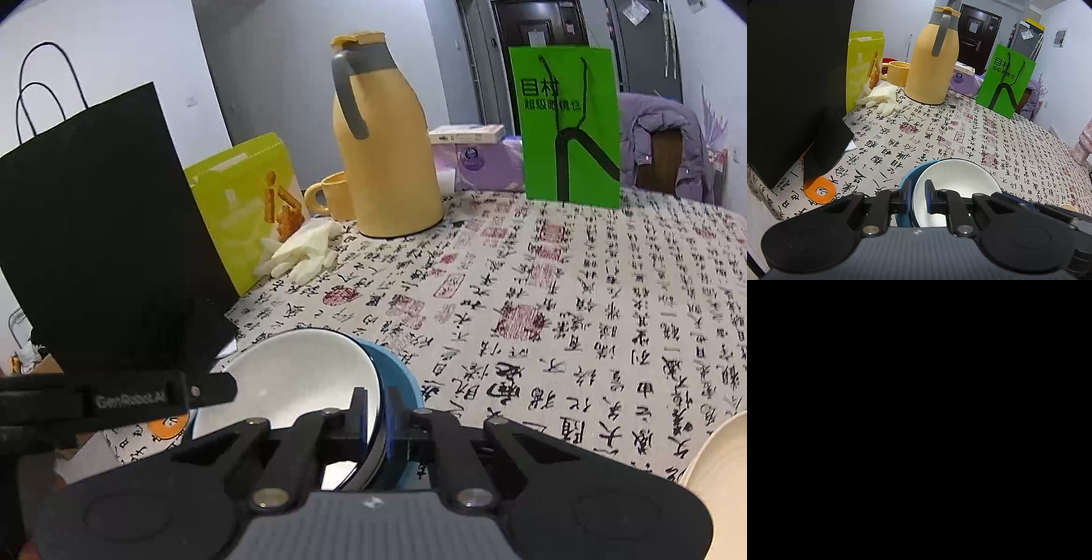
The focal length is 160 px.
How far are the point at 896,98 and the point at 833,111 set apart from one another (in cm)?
23.3

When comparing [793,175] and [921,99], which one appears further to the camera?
[921,99]

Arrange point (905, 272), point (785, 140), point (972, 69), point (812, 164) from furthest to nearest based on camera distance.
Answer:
point (972, 69)
point (812, 164)
point (785, 140)
point (905, 272)

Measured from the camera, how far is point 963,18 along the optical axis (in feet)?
11.754

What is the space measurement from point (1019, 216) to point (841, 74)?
36.0 centimetres

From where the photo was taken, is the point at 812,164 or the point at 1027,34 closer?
the point at 812,164

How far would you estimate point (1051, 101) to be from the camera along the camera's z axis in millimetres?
1460

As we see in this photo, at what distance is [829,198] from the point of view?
0.212 meters

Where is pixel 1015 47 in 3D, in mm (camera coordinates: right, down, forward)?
(1841, -1831, 2264)

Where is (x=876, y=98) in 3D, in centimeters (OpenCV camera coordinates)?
(-11.4, -12.3, 41.9)

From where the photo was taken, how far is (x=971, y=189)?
0.193 meters

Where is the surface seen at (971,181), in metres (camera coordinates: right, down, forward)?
(0.067, 0.048, 0.194)

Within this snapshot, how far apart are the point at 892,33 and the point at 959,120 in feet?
9.408

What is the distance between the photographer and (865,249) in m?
0.046

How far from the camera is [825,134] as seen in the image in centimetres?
27.6

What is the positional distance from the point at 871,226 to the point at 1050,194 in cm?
48.1

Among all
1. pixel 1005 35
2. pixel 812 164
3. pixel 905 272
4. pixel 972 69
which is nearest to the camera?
pixel 905 272

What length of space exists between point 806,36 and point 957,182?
0.305 meters

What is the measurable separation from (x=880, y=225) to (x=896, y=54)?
10.394 ft

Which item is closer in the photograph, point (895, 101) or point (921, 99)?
point (895, 101)

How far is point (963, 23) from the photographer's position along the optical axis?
3.675m

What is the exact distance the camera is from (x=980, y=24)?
3.512 m

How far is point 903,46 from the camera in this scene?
257.6 centimetres
